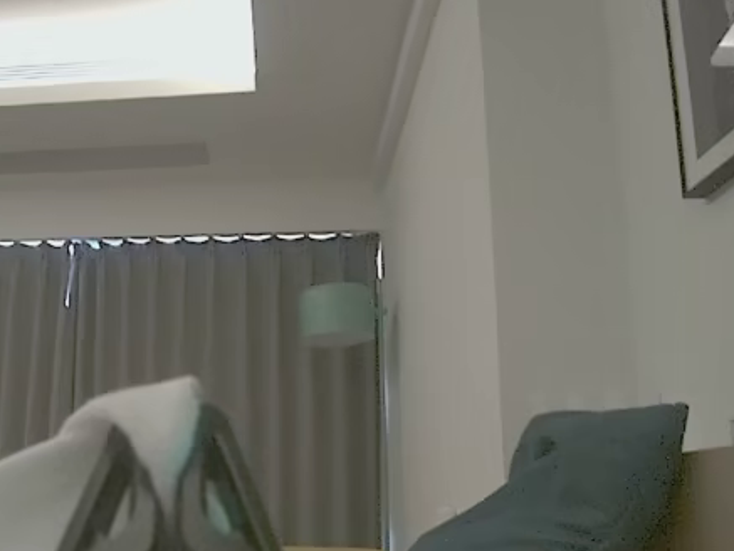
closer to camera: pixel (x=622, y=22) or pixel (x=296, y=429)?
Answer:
Pixel (x=622, y=22)
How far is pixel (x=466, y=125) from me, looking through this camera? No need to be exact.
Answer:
~2.2m
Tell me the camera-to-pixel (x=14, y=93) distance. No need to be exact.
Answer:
~3.1m
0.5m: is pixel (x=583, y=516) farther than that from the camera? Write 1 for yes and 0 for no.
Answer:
1
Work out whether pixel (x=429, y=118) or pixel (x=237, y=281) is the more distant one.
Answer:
Pixel (x=237, y=281)
